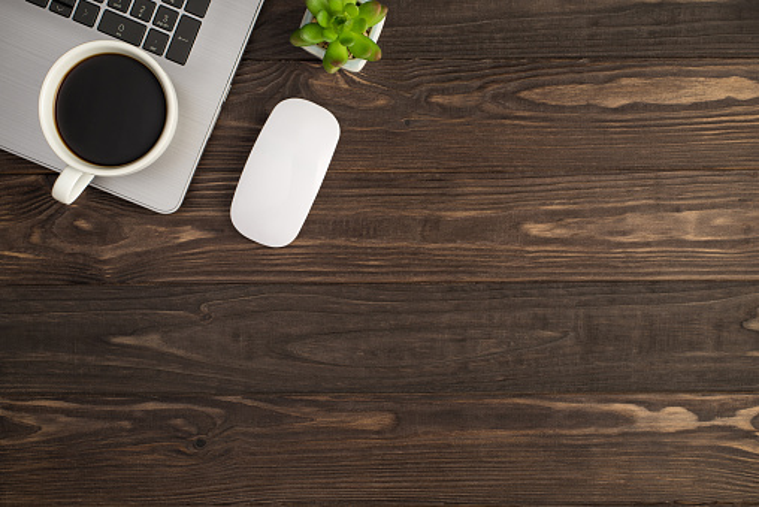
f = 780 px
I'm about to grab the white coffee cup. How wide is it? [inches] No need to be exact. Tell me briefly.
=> I'd put it at 4 inches.
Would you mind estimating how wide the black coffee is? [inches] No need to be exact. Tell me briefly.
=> 3 inches or so.
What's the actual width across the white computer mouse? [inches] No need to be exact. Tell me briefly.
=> I'd put it at 2 inches.
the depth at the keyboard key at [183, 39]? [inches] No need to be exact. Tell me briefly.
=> Its depth is about 22 inches.
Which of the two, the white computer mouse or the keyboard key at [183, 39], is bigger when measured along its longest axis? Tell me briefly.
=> The white computer mouse, in real size.
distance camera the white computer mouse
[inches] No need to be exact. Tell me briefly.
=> It's roughly 23 inches from the lens.
